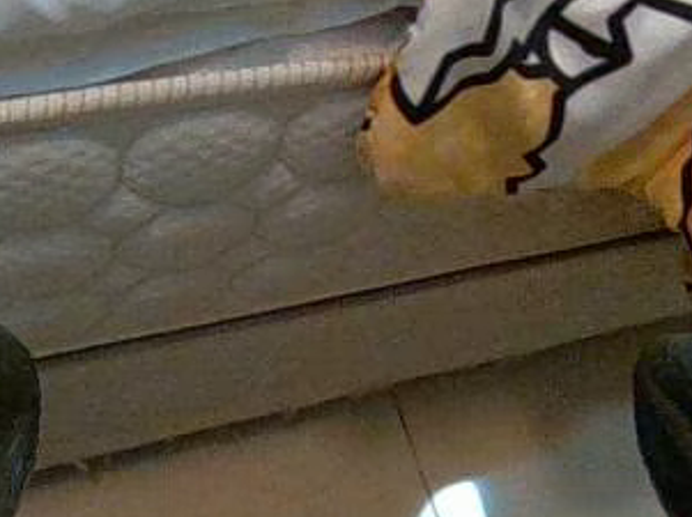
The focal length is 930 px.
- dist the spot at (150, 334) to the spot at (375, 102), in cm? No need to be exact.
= 22
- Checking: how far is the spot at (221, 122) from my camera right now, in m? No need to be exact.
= 0.36
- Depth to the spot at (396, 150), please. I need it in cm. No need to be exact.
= 37
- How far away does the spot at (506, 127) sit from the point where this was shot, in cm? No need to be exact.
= 38
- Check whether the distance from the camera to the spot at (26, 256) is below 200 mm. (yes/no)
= no
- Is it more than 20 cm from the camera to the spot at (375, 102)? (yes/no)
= yes
